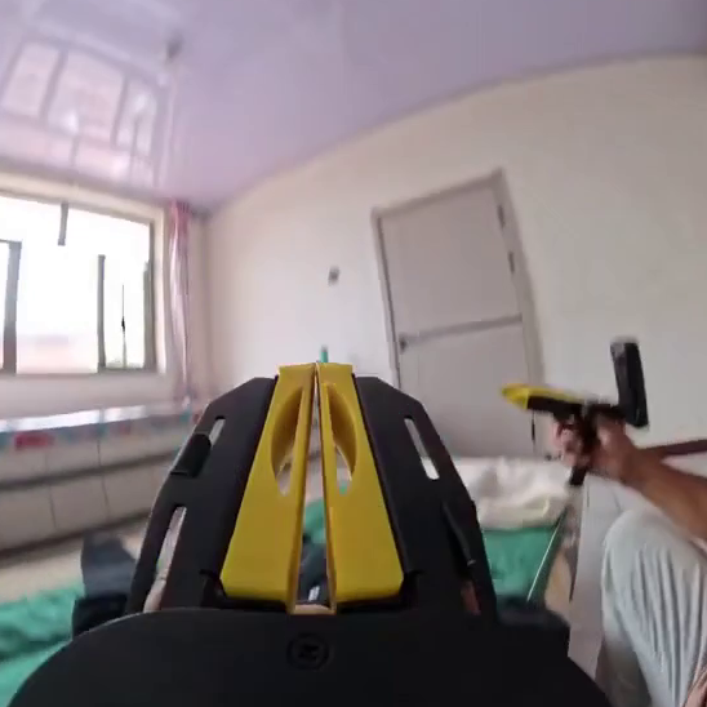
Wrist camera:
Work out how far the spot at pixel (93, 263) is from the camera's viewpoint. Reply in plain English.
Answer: The estimated depth of the spot at pixel (93, 263) from the camera is 306.5cm.
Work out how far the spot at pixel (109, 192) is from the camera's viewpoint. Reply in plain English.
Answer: The estimated depth of the spot at pixel (109, 192) from the camera is 321.0cm.
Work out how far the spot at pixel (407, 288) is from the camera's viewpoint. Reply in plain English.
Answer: The estimated depth of the spot at pixel (407, 288) from the camera is 300.6cm.
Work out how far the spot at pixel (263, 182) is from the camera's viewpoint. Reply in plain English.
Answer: The estimated depth of the spot at pixel (263, 182) from the camera is 382.8cm.
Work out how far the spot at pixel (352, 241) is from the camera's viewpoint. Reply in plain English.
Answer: The estimated depth of the spot at pixel (352, 241) from the camera is 326.2cm.
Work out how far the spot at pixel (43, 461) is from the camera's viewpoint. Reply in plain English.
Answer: The estimated depth of the spot at pixel (43, 461) from the camera is 101.9cm.
